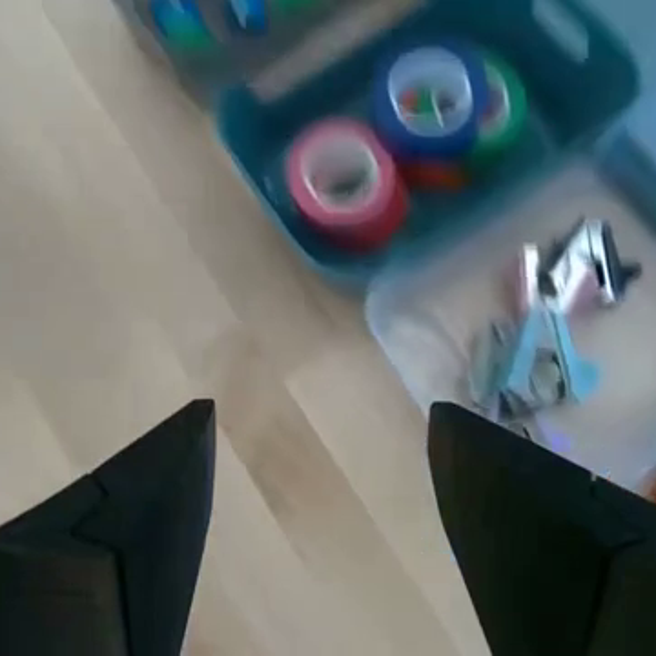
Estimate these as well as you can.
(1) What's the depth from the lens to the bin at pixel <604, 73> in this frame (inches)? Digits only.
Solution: 12.6
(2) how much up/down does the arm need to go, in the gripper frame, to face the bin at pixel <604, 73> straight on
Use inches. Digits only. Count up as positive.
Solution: 2.8
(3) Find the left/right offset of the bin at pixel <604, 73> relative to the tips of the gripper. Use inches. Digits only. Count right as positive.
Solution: 6.7
